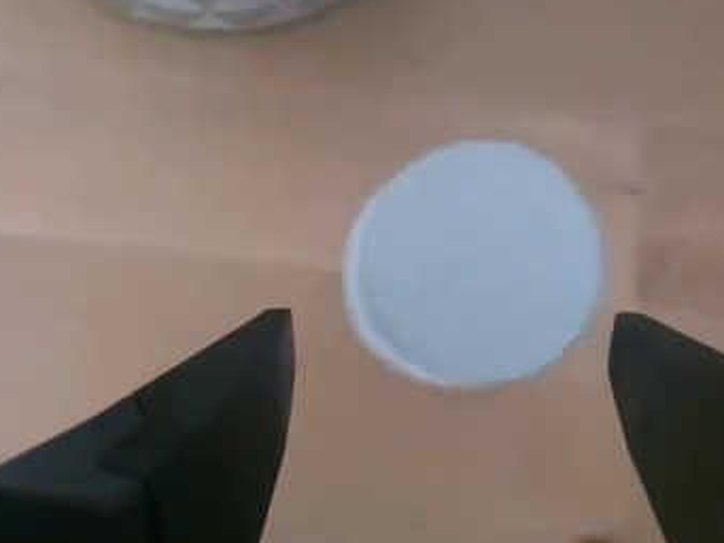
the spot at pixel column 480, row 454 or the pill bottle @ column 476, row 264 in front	the pill bottle @ column 476, row 264
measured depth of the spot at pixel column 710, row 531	80 mm
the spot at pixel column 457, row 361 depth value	96 mm
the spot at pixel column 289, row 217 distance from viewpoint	166 mm
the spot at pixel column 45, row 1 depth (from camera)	172 mm
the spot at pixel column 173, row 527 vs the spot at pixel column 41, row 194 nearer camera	the spot at pixel column 173, row 527
